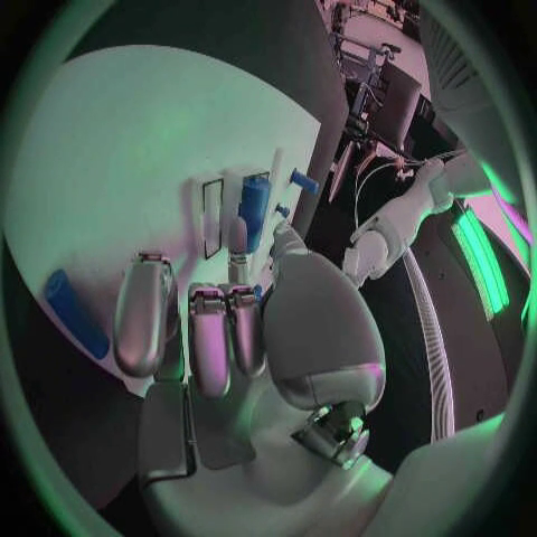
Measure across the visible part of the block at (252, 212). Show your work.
Physical size ≈ 2.4 cm
Edge pixels: (238, 210), (266, 214)
Size in pixels = √((266 - 238)² + (214 - 210)²) = 28 px
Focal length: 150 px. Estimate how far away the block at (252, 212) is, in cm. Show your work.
Depth = focal length · physical size / size in pixels = 150 · 2.4 / 28 = 12.9 cm
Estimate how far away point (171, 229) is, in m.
0.092
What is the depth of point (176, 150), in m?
0.070
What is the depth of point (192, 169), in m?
0.086
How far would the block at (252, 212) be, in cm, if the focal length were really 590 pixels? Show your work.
Depth = focal length · physical size / size in pixels = 590 · 2.4 / 28 = 50.6 cm
